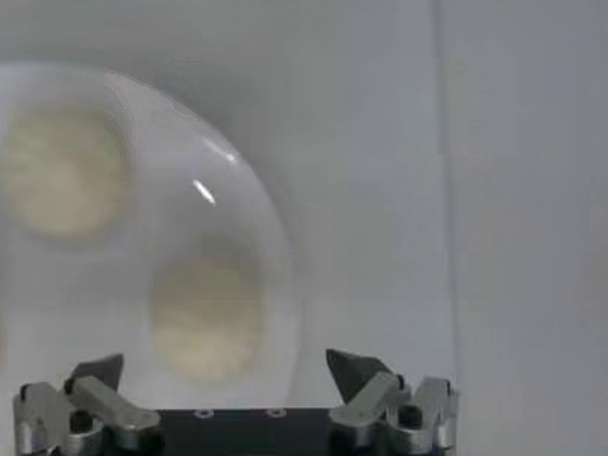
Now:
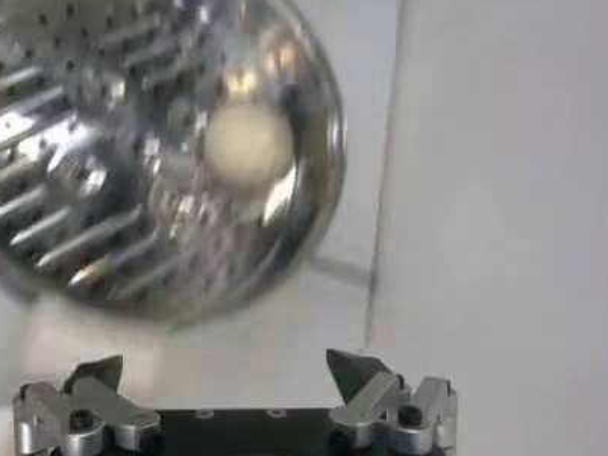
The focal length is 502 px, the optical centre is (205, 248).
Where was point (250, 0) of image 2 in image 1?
out of view
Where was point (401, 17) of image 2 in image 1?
out of view
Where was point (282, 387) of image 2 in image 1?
[347, 38]
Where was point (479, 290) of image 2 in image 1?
out of view
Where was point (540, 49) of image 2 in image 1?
out of view
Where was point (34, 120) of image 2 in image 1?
out of view
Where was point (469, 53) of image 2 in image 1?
out of view
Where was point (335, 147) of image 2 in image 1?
out of view
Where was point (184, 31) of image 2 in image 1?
out of view
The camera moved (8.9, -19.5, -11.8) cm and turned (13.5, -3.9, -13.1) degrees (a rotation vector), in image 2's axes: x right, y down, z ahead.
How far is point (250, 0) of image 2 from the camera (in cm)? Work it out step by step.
Same point in image 1: out of view, so can't triangulate
Depth ≈ 40.4 cm
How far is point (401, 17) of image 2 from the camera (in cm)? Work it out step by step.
Same point in image 1: out of view, so can't triangulate
Depth ≈ 72.3 cm
